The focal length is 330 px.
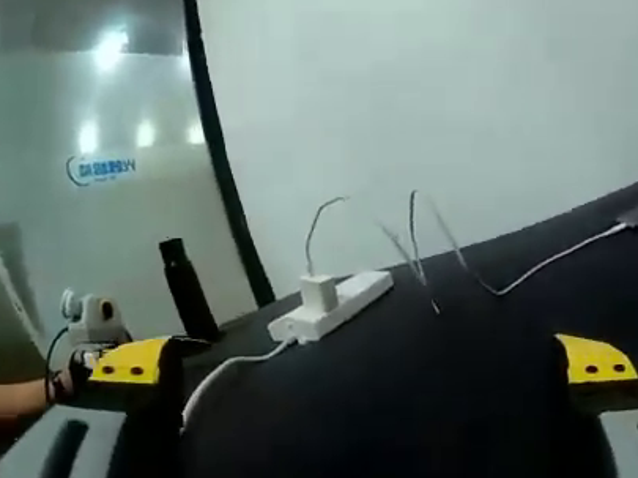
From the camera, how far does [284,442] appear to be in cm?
19.1

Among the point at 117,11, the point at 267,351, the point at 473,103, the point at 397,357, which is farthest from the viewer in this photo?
the point at 117,11

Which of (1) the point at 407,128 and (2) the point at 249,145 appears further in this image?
(2) the point at 249,145

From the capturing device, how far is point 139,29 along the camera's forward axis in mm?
994

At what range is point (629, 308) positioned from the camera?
0.450 ft

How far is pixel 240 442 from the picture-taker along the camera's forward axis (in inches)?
8.05

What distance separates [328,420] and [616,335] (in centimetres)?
18.8

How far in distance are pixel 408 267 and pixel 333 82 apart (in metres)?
0.485

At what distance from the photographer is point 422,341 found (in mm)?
277

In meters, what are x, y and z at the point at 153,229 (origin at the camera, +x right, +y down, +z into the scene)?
(-0.528, -0.012, 0.968)

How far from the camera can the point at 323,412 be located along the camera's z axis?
21.8 cm

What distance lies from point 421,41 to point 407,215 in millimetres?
386

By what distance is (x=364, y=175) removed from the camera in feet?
2.541

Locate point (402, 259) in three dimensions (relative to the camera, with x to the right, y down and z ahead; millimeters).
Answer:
(193, 50, 762)

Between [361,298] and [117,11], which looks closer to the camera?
[361,298]

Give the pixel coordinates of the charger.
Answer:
[320,291]

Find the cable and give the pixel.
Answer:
[583, 242]

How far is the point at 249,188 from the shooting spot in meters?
1.099

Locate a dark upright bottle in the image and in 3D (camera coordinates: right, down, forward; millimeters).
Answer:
[189,283], at (-255, 92, 619)

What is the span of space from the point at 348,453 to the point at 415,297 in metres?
0.305
